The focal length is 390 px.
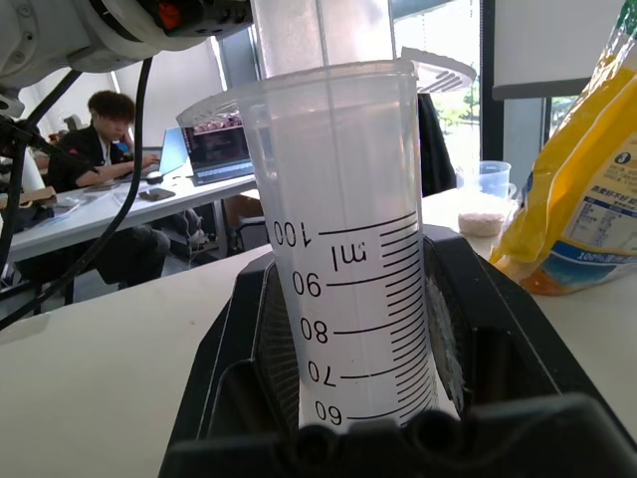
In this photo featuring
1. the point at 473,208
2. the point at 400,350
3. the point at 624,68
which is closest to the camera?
the point at 400,350

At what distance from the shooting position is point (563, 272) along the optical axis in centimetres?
33.0

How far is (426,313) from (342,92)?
0.050 meters

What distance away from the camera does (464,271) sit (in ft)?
0.231

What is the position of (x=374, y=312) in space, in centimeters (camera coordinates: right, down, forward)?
(1.2, 1.4, 7.7)

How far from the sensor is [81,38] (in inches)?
7.76

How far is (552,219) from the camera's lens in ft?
1.011

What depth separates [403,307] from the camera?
79mm

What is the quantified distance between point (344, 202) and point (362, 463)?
1.65 inches

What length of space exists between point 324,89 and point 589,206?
310mm

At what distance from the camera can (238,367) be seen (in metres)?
0.063

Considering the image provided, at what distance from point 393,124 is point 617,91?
0.273m

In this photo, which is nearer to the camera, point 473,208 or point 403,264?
point 403,264

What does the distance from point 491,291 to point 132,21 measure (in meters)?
0.198

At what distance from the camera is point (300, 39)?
72mm

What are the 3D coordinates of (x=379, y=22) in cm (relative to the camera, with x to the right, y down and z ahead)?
(1.3, -4.1, 7.4)

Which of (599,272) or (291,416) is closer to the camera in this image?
(291,416)

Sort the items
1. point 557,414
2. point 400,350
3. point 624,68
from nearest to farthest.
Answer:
point 557,414, point 400,350, point 624,68

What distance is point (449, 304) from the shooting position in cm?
6.9

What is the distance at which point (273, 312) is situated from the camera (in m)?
0.076

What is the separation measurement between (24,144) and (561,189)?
1.214 feet

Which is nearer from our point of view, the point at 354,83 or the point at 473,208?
the point at 354,83

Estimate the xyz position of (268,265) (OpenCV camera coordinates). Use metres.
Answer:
(-0.009, 0.006, 0.085)
